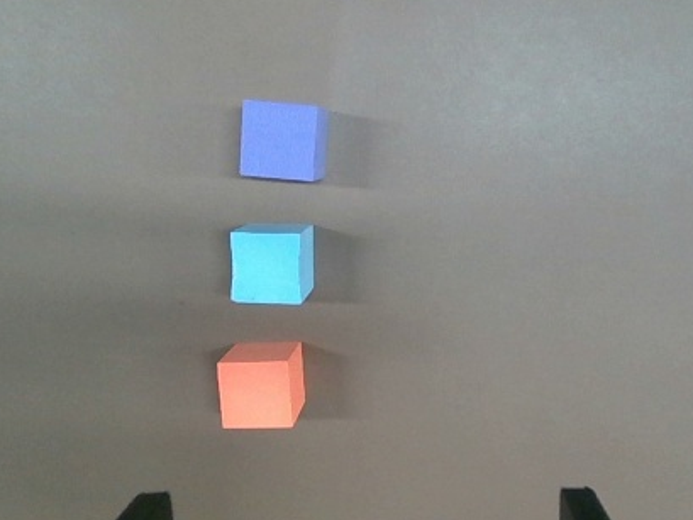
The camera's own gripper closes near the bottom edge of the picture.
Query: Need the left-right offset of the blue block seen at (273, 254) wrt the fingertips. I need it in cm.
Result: It comes to 9.8cm left.
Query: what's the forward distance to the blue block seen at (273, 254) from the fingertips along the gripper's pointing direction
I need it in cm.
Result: 38.2cm along the approach axis.
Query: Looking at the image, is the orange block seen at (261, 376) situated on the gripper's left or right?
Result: Hmm, left.
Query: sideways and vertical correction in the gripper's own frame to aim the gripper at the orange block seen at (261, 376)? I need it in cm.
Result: You'd move 11.3cm left and 8.5cm down.
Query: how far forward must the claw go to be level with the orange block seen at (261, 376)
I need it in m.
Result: Roughly 0.392m ahead of the tips.
